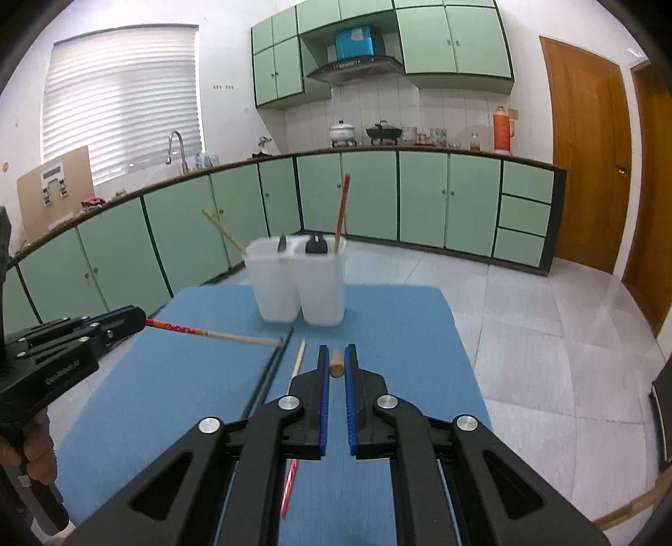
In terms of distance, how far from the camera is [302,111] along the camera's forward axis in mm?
2353

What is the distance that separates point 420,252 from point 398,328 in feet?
5.312

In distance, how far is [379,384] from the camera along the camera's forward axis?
0.296ft

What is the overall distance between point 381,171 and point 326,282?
5.420 feet

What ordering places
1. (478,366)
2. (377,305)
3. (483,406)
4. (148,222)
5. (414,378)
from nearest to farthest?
(483,406)
(414,378)
(377,305)
(478,366)
(148,222)

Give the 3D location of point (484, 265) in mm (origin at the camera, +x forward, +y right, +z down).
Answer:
(1631, 1069, -153)

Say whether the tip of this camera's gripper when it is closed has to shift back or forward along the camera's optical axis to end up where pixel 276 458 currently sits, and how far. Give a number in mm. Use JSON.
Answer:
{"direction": "back", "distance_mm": 78}

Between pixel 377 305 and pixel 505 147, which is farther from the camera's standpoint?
pixel 505 147

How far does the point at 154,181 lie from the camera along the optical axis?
1510 millimetres

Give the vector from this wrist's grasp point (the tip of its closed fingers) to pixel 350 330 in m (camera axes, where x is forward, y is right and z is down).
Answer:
(0.264, 0.021, 0.031)

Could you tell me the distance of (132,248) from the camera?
111.2 cm

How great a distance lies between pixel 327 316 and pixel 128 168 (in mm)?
1982

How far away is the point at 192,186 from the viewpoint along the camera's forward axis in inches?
53.18

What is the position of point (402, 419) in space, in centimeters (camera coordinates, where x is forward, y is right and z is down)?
(6.5, 1.9, 3.8)

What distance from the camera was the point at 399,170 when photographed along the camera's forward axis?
5.473 ft

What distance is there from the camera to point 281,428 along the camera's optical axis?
6.5cm

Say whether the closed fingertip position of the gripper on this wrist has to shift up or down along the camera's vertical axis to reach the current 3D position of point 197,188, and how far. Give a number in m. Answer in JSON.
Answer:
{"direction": "up", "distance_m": 0.655}

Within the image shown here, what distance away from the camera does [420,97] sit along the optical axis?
1.712 metres

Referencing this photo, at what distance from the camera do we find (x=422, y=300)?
0.449 metres

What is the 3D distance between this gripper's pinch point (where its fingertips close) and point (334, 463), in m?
0.161

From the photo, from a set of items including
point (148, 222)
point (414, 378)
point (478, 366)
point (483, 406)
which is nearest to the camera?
point (483, 406)

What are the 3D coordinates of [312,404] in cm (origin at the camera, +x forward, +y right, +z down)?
(7.7, -0.8, 3.8)

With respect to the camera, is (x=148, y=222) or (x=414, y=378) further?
(x=148, y=222)

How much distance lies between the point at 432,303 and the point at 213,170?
5.283 feet

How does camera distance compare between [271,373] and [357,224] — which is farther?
[357,224]

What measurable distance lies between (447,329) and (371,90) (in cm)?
243.6

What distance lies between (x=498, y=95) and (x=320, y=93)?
1.613 meters
